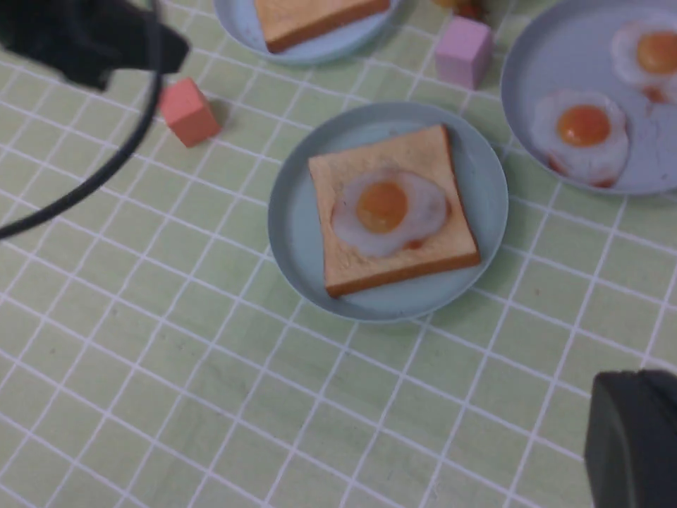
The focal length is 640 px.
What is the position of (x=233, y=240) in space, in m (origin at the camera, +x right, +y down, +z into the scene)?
(-0.085, -0.011, 0.529)

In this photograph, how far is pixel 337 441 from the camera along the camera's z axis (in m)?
0.44

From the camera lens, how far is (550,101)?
50.1 centimetres

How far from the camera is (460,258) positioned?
45.6 centimetres

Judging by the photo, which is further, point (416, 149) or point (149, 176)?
point (149, 176)

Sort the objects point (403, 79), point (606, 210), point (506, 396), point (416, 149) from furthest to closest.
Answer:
point (403, 79), point (416, 149), point (606, 210), point (506, 396)

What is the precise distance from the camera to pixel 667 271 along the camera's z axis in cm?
43.5

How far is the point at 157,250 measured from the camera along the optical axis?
1.782ft

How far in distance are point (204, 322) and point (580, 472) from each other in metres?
0.29

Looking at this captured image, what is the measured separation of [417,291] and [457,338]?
4.6cm

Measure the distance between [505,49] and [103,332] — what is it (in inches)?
15.94

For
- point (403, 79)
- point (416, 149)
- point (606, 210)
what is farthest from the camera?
point (403, 79)

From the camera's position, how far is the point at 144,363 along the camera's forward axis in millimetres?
503

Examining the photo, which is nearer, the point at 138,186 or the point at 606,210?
the point at 606,210

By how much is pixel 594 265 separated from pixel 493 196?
0.294ft

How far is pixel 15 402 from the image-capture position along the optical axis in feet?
1.70

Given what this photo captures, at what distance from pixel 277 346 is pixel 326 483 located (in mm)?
106

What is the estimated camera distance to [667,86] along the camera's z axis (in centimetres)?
48.1

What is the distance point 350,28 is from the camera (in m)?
0.58

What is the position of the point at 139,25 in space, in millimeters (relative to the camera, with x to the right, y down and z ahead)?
(-108, -125, 362)

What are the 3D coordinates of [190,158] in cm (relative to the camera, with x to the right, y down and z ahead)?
(-12.9, -8.4, 57.3)

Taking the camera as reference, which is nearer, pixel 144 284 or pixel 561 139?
pixel 561 139

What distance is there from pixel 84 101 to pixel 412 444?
0.45 metres
